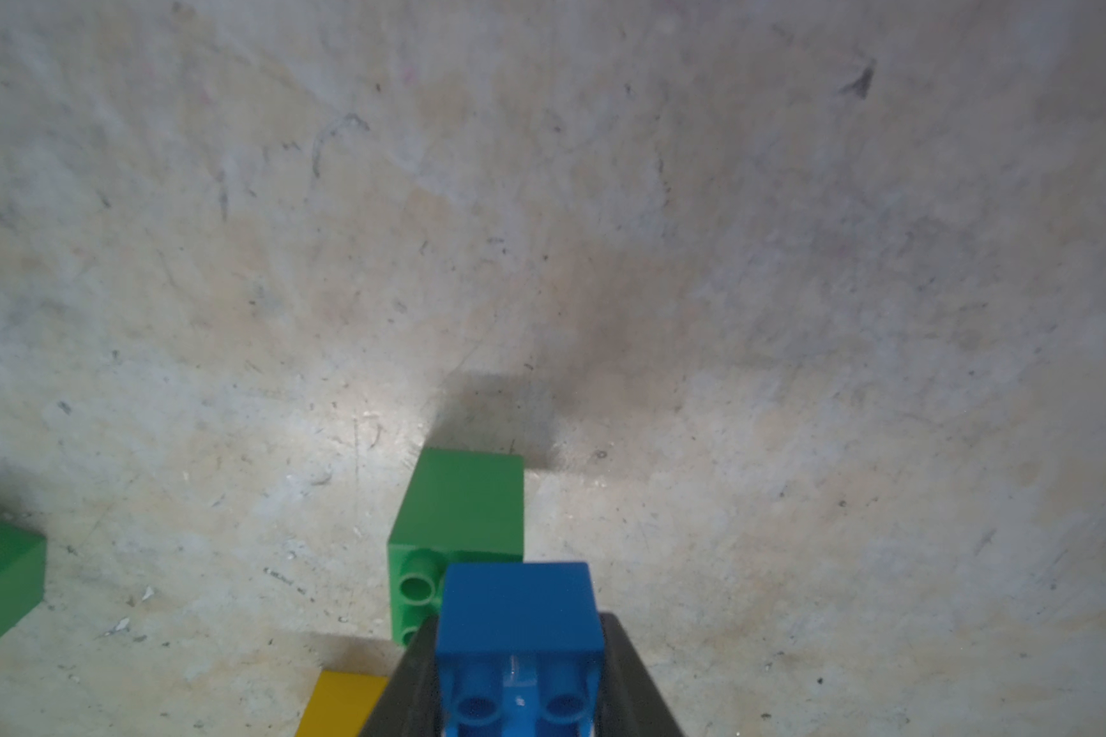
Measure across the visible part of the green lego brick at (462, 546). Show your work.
Physical span: about 3.2 cm
Endpoints: (387, 546), (523, 546)
Span in the image = 523 - 387 = 136 px
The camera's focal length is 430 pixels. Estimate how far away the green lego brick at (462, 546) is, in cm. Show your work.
Depth = focal length * physical span / span in the image = 430 * 3.2 / 136 = 10.1 cm
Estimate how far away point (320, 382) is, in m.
0.125
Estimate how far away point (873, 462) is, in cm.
13.3
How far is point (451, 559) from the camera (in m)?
0.100
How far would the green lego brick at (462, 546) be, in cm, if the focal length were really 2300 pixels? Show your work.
Depth = focal length * physical span / span in the image = 2300 * 3.2 / 136 = 54.1 cm
